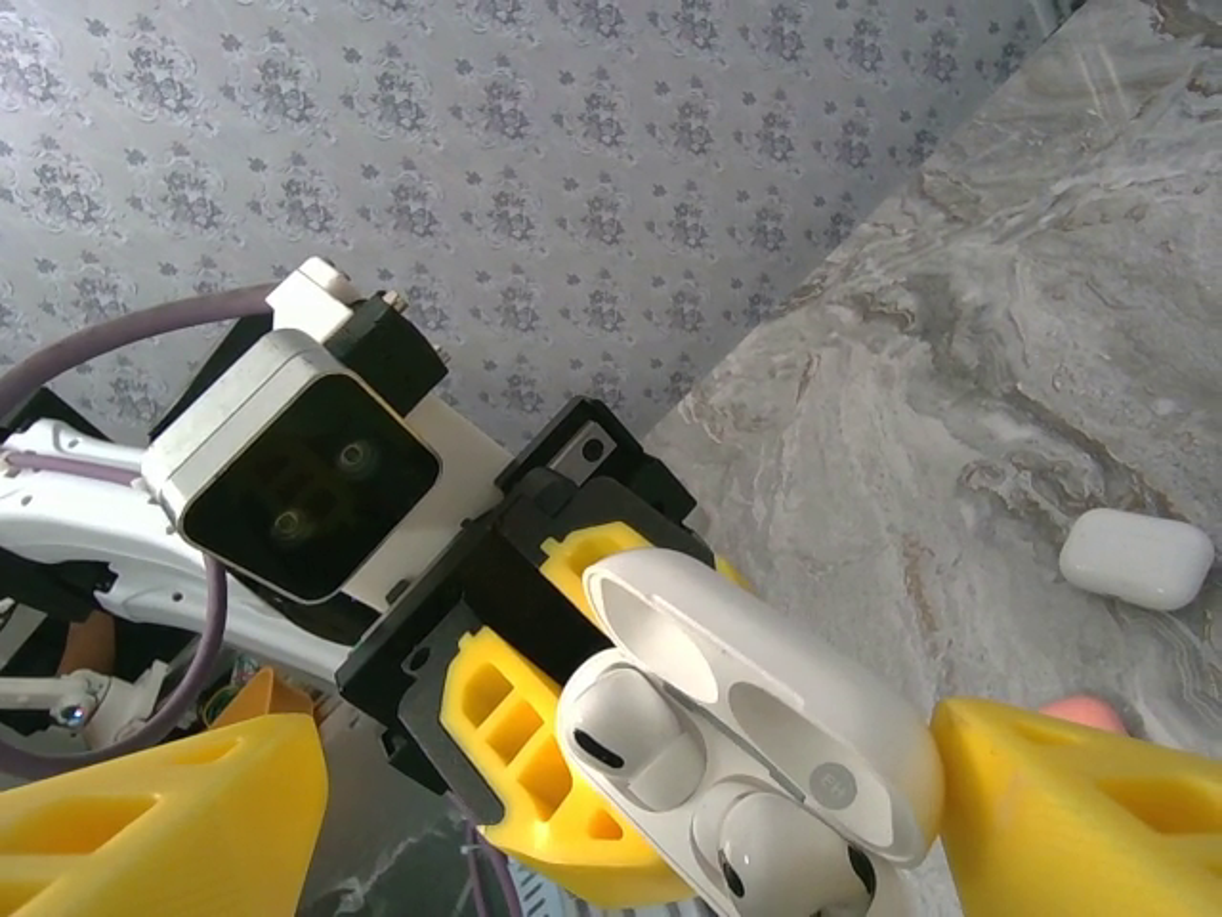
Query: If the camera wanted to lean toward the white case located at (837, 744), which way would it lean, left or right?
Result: right
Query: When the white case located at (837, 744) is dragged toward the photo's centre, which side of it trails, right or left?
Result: right
